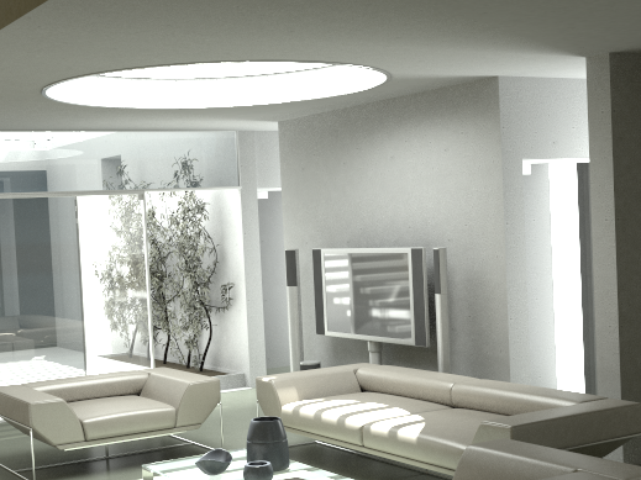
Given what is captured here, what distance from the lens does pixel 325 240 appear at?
397 inches

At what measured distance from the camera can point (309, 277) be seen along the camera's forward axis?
1035cm

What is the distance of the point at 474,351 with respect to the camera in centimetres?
840

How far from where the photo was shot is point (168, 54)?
6.25 metres

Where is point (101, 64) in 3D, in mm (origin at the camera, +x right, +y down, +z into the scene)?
(-1296, -1038, 6479)

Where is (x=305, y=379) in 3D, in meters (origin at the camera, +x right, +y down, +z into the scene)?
(-0.11, 1.03, 8.09)

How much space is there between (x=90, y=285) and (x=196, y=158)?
67.9 inches

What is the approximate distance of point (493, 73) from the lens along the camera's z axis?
790cm

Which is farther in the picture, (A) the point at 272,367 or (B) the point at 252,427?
(A) the point at 272,367

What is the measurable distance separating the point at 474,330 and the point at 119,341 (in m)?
3.86

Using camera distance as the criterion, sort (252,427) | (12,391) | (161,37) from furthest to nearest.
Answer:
(12,391) > (252,427) > (161,37)

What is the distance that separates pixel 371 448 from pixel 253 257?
15.7 feet

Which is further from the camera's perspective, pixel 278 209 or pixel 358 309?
pixel 278 209

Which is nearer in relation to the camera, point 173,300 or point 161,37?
point 161,37

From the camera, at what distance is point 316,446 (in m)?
8.31

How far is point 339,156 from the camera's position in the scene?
9.83 meters

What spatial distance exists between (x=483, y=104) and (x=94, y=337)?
4.52 m

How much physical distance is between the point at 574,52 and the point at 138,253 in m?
5.16

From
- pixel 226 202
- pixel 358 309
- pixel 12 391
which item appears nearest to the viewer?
pixel 12 391

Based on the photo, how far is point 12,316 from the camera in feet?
32.9

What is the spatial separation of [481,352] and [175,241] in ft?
16.3

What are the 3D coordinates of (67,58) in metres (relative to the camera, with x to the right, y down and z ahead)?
(-1.43, -1.03, 6.18)

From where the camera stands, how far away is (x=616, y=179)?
7.19 m
